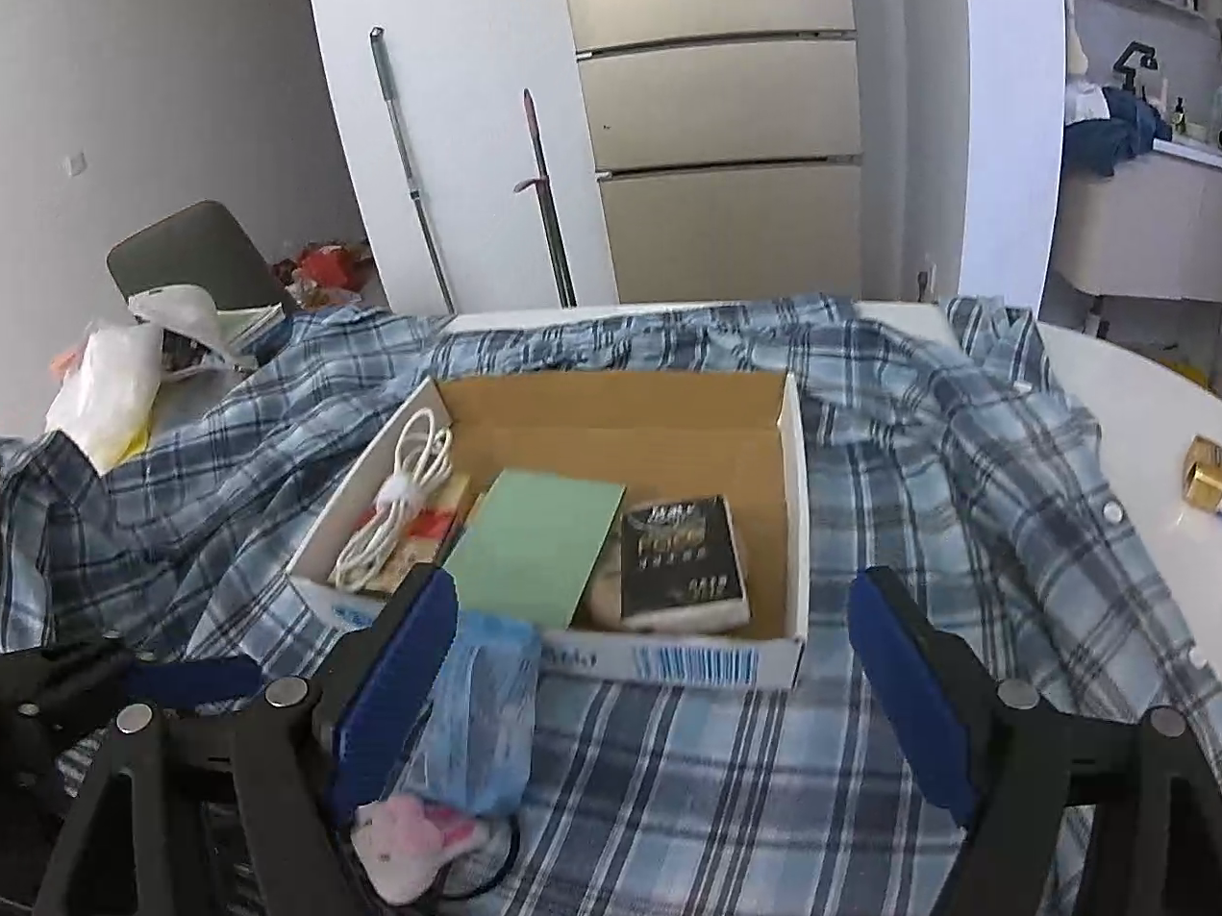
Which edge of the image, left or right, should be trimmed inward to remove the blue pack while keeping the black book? left
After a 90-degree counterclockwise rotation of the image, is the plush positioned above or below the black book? below
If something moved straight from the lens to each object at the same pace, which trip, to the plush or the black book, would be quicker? the plush
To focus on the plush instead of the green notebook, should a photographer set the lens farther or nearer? nearer
